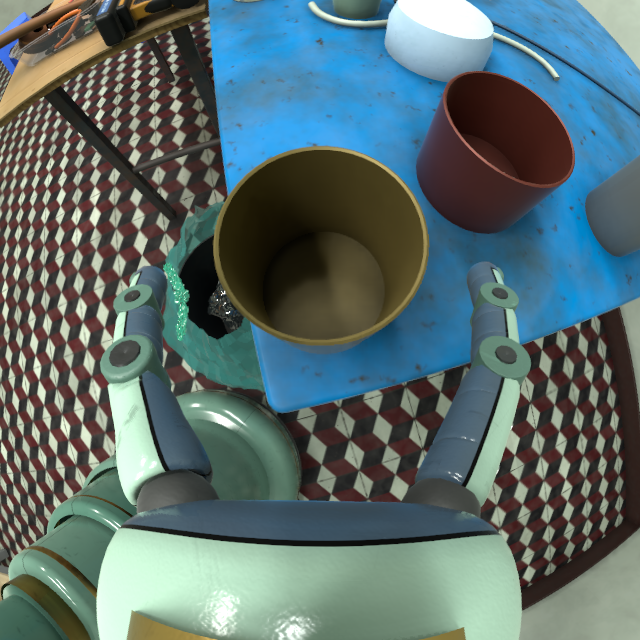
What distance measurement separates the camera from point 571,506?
2.811ft

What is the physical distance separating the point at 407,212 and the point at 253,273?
0.09 m

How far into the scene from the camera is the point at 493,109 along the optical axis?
0.18 metres

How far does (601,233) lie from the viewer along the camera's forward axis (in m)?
0.20

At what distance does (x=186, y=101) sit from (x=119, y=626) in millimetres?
1535

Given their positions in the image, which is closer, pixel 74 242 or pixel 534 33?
pixel 534 33

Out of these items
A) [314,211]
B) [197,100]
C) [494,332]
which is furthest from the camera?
[197,100]

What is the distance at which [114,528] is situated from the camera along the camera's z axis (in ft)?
1.02

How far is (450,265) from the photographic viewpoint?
207mm

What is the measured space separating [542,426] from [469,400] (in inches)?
46.08

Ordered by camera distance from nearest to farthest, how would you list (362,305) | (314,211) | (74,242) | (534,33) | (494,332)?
(494,332) → (314,211) → (362,305) → (534,33) → (74,242)

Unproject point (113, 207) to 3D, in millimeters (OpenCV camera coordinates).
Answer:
(-781, -426, 1045)

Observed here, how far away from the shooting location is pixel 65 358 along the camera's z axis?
0.97 meters

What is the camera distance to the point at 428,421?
3.030ft

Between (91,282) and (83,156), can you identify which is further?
(83,156)

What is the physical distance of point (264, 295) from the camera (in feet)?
0.67

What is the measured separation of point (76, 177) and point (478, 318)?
5.254ft

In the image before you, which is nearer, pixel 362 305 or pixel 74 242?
pixel 362 305

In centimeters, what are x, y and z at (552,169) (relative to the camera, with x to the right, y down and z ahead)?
(15.4, -10.0, 16.8)

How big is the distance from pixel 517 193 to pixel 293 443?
2.804ft

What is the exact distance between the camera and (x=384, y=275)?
199mm

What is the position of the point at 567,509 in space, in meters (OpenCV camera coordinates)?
(0.921, 0.706, 0.856)

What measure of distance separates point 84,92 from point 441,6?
1921 mm
